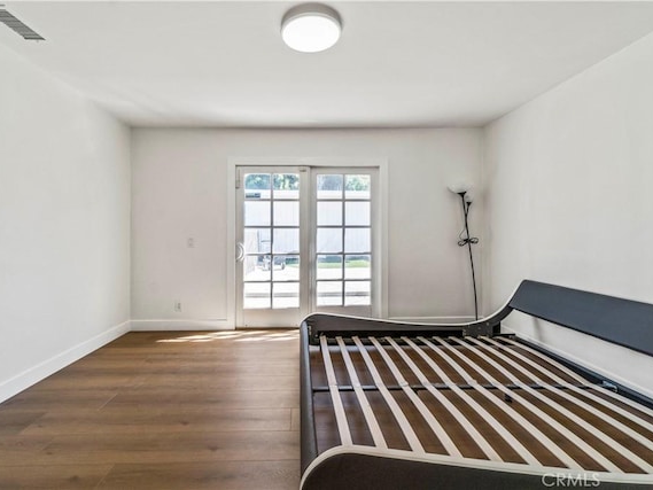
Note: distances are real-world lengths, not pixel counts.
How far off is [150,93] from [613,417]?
3758 millimetres

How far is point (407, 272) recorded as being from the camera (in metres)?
3.67

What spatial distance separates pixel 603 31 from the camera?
191 cm

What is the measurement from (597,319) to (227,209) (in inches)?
130

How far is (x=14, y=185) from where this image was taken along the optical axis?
204 cm

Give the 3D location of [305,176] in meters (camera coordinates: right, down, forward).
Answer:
(-0.24, -0.79, 3.63)

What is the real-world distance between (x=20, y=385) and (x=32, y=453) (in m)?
0.85

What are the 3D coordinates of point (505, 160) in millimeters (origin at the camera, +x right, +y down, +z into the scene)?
(1813, -863, 3293)

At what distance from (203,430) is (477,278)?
125 inches

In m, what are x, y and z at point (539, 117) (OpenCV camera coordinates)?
(1.84, -1.10, 2.81)

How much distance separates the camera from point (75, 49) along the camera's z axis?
200 cm

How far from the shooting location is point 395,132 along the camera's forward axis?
3648mm

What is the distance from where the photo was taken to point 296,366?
255 cm

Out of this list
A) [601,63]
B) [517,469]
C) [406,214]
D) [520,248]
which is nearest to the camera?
[517,469]

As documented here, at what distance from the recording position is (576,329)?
7.20 ft

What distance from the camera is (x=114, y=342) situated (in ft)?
10.2

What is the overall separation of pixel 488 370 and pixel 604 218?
130 cm

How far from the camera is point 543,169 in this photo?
9.11 feet

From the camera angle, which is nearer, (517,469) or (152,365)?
(517,469)

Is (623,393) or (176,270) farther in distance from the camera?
(176,270)

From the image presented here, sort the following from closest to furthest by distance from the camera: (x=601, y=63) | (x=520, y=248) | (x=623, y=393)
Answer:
(x=623, y=393), (x=601, y=63), (x=520, y=248)

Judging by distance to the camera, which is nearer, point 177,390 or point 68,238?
point 177,390

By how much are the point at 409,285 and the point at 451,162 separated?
1.48 metres
